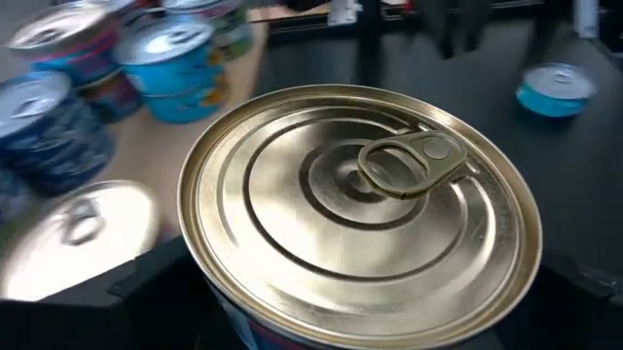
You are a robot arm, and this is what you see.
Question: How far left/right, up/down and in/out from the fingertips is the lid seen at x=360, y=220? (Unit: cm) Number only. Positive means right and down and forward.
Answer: (0.2, -1.8, -2.4)

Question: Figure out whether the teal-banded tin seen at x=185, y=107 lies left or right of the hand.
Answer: left

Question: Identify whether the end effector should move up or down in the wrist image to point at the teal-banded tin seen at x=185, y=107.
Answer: up

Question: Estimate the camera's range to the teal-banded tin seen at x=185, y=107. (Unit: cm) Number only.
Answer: 28.8

